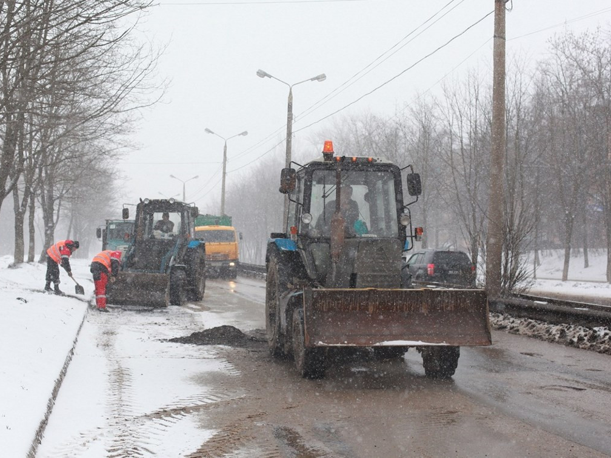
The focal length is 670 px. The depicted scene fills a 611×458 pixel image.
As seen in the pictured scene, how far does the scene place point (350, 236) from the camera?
815 cm

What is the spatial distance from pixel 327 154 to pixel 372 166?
0.63 m

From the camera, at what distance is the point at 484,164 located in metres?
29.6

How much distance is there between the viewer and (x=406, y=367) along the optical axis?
8484 mm

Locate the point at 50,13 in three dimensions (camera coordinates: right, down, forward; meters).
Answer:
(-3.14, -2.64, 8.09)

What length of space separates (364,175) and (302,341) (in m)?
2.33

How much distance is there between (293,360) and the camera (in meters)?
8.87

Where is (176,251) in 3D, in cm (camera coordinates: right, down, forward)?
(-323, 55, 1654)

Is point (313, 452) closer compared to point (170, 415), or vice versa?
point (313, 452)

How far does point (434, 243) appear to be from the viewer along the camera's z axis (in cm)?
5896

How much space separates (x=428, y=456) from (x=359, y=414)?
1326 mm

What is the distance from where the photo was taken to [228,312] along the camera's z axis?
15.1 metres

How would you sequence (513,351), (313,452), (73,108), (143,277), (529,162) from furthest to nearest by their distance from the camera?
(529,162)
(143,277)
(73,108)
(513,351)
(313,452)

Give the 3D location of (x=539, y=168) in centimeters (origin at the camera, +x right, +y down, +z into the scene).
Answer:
(1365, -351, 3921)

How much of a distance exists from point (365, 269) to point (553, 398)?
235cm

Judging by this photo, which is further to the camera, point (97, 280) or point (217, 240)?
point (217, 240)

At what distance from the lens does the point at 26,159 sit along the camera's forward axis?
56.8ft

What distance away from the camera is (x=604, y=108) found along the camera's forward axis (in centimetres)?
3107

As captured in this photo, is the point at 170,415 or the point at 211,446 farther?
the point at 170,415

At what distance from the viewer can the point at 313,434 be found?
5.41 m

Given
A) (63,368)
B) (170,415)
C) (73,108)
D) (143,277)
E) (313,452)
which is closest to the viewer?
(313,452)

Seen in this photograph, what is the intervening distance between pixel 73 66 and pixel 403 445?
27.0 feet

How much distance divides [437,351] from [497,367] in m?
1.23
